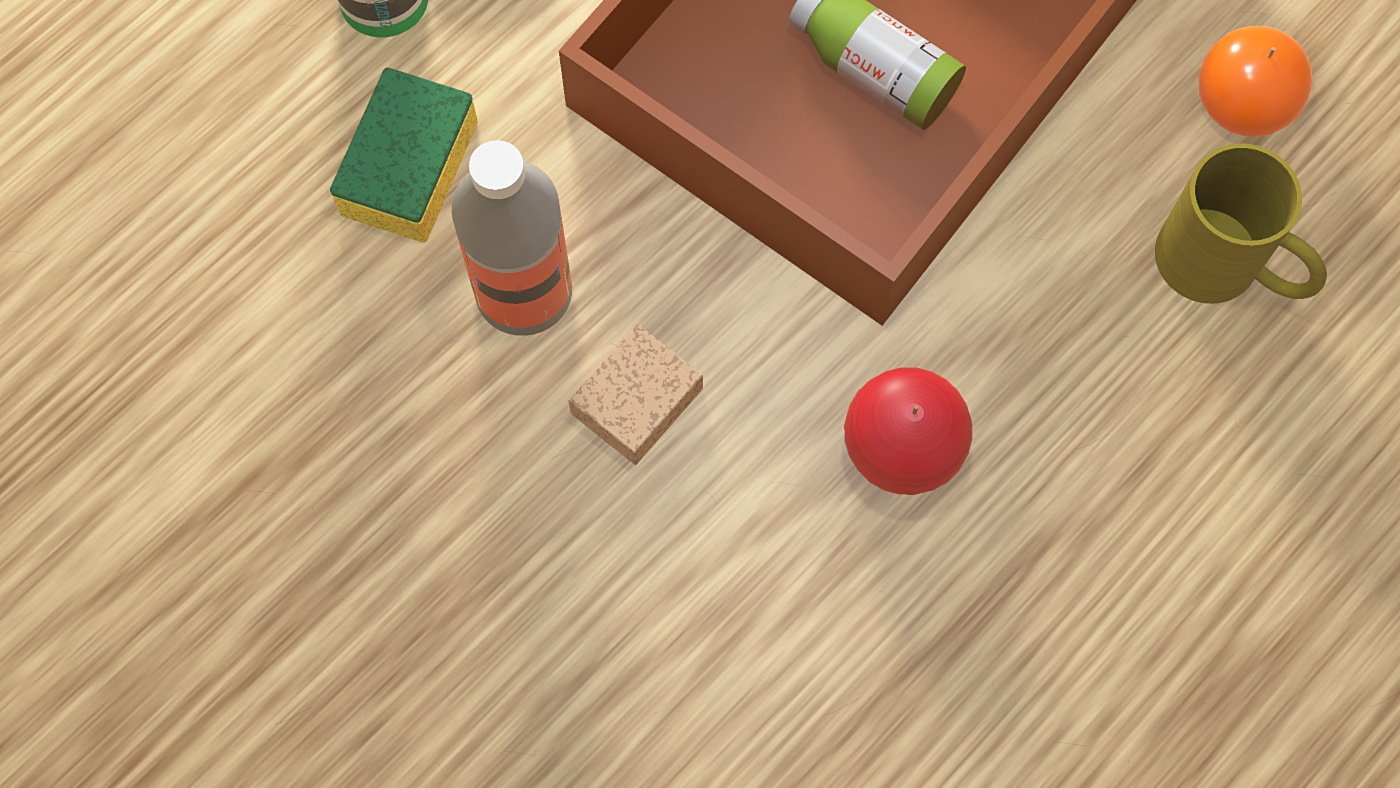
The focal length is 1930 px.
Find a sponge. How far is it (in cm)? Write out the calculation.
Location: (404, 154)
Opposite edges: (373, 226), (435, 82)
Apparent span = √((435 − 373)² + (226 − 82)²) = 157 px
True span ≈ 10.2 cm
Depth = focal length × true span / apparent span = 1930 × 10.2 / 157 = 125.4 cm
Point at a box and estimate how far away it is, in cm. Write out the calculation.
Location: (636, 394)
Opposite edges: (599, 435), (672, 352)
Apparent span = √((672 − 599)² + (435 − 352)²) = 111 px
True span ≈ 7.0 cm
Depth = focal length × true span / apparent span = 1930 × 7.0 / 111 = 121.7 cm
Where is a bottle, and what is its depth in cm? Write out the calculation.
Location: (881, 56)
Opposite edges: (852, 82), (894, 19)
Apparent span = √((894 − 852)² + (82 − 19)²) = 76 px
True span ≈ 4.9 cm
Depth = focal length × true span / apparent span = 1930 × 4.9 / 76 = 124.4 cm
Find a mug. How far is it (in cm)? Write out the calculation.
Location: (1240, 210)
Opposite edges: (1234, 144), (1242, 292)
Apparent span = √((1242 − 1234)² + (292 − 144)²) = 148 px
True span ≈ 9.6 cm
Depth = focal length × true span / apparent span = 1930 × 9.6 / 148 = 125.2 cm
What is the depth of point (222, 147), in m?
1.282
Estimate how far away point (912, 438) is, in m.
1.144
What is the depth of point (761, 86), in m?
1.295
